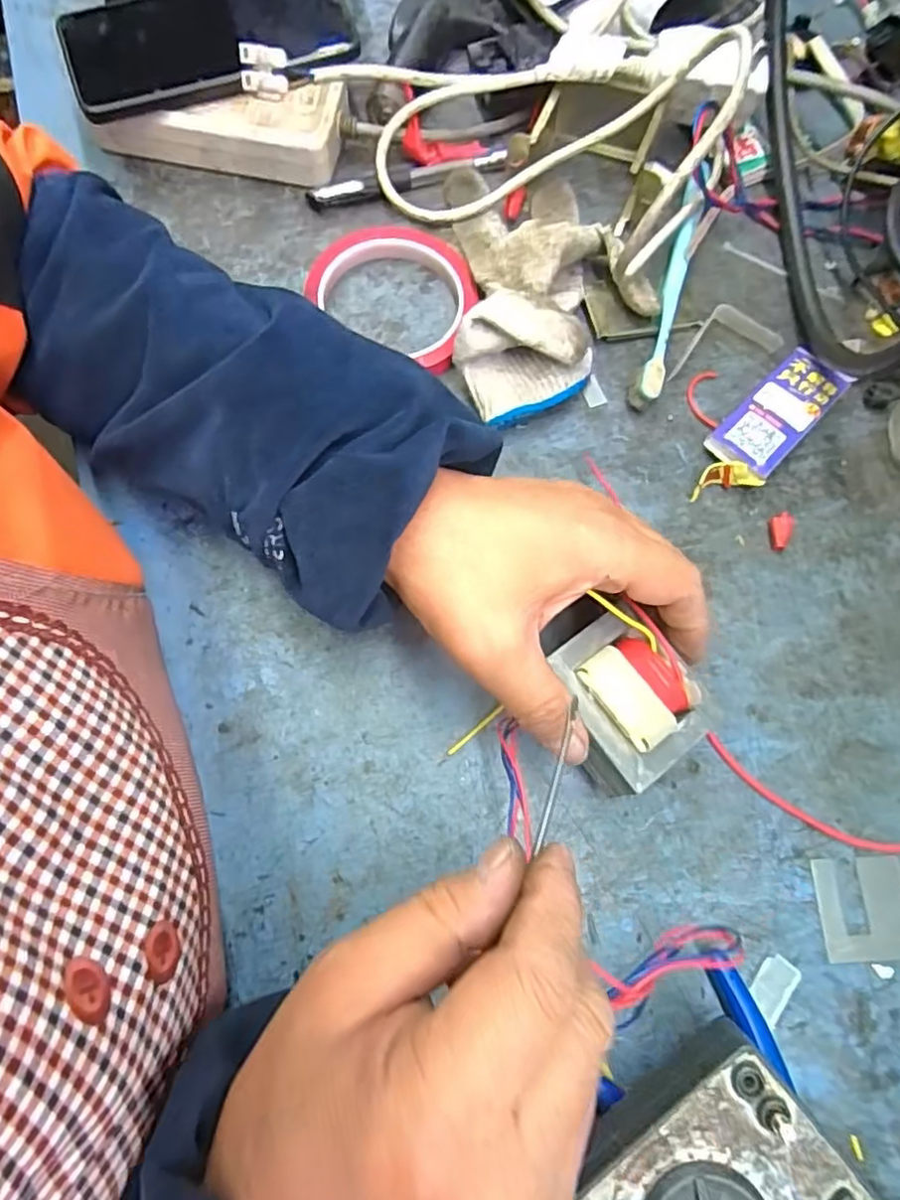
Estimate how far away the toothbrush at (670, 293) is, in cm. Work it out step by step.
Edge pixels: (701, 189), (640, 410)
Actual size parallel to the image plane ~ 13.6 cm
Size in pixels = sqrt((701 - 640)**2 + (410 - 189)**2) = 229 px
Focal length ~ 640 px
Depth = focal length * actual size / size in pixels = 640 * 13.6 / 229 = 38.0 cm
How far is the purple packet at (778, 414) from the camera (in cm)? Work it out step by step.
Edge pixels: (814, 358), (719, 461)
Actual size parallel to the image plane ~ 7.8 cm
Size in pixels = sqrt((814 - 719)**2 + (461 - 358)**2) = 140 px
Depth = focal length * actual size / size in pixels = 640 * 7.8 / 140 = 35.7 cm
